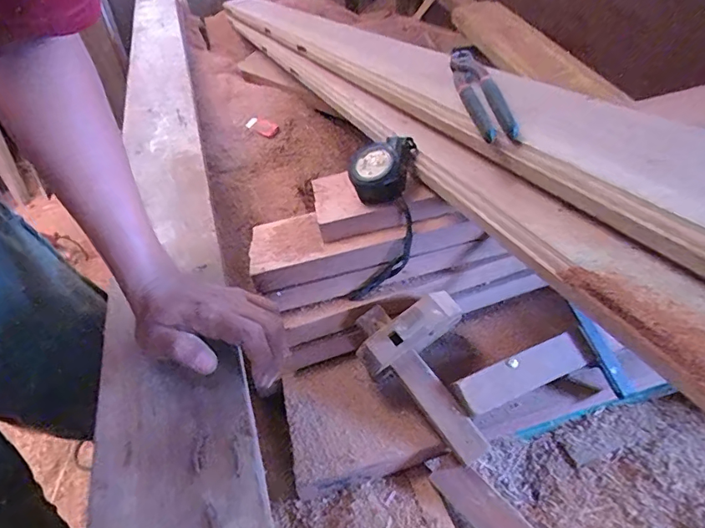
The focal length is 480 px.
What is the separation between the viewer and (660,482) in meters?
0.470

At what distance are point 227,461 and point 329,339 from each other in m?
0.180

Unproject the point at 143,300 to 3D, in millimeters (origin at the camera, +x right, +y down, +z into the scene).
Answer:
(-174, 30, 398)

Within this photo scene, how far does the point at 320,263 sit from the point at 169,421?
0.708 ft

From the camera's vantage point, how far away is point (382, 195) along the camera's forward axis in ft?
1.600

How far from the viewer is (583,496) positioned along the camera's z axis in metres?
0.466

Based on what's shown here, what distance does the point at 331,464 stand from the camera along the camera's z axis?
0.427m

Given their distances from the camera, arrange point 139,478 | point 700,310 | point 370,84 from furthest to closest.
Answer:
point 370,84 → point 139,478 → point 700,310

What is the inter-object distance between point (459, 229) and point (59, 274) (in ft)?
1.522

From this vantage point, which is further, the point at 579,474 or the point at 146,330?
the point at 579,474

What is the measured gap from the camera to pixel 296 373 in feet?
1.661

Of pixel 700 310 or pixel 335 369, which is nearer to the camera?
pixel 700 310

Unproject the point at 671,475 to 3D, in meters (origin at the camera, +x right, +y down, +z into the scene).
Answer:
(0.316, 0.210, 0.474)

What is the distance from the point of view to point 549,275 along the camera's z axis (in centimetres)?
33.1

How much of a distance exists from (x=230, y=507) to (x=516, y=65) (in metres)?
1.128

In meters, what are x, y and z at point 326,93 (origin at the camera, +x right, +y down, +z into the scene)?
(-0.041, -0.266, 0.744)

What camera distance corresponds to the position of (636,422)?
1.690 feet

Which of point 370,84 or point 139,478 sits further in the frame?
point 370,84

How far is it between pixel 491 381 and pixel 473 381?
0.016 meters

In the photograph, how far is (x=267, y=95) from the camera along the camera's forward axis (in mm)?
1102

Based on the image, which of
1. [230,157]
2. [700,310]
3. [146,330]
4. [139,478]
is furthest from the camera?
[230,157]

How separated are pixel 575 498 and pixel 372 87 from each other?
1.773ft

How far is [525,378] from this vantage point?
423 millimetres
